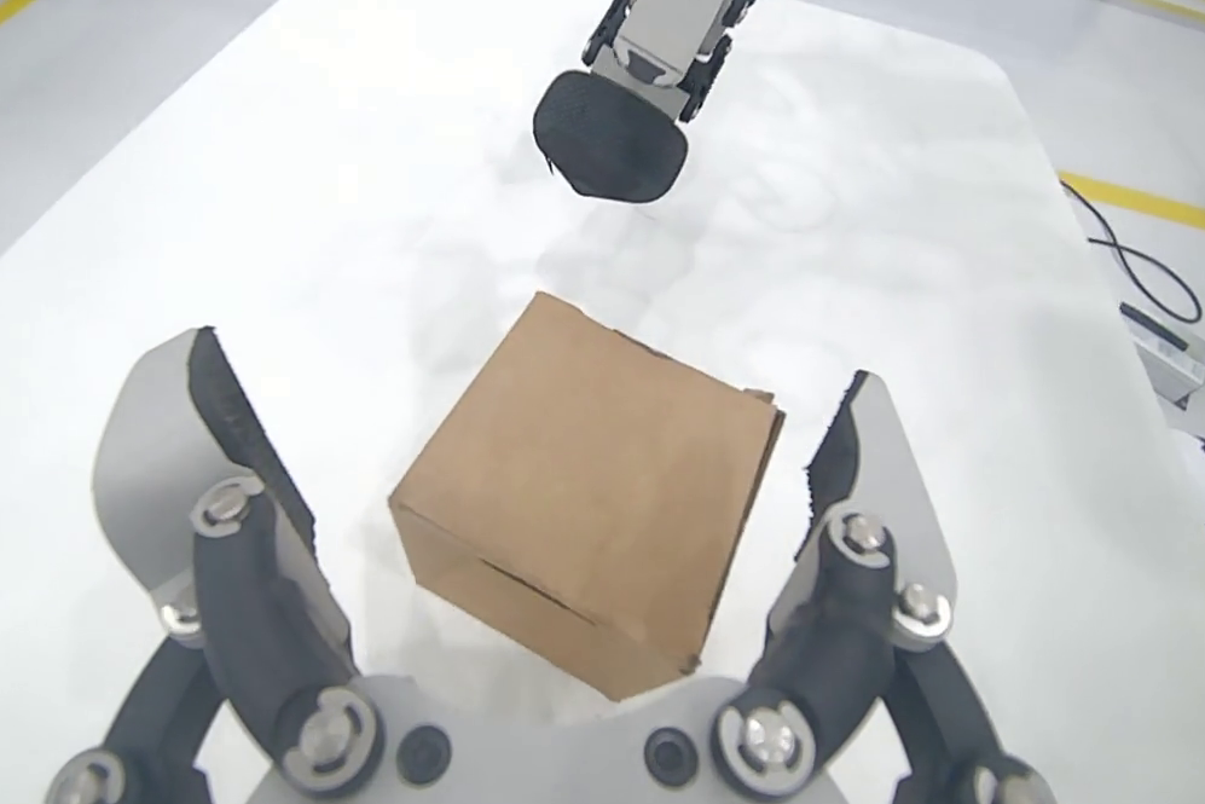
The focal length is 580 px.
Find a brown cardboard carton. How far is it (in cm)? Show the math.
Position in the image: (575, 504)
Endpoints: (437, 430), (728, 565)
Size in the image = √((728 - 437)² + (565 - 430)²) = 321 px
Real size ≈ 8.3 cm
Depth = focal length · real size / size in the image = 580 · 8.3 / 321 = 15.0 cm
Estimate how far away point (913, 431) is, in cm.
27.0
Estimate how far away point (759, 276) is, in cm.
31.6
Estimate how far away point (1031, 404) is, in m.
0.29
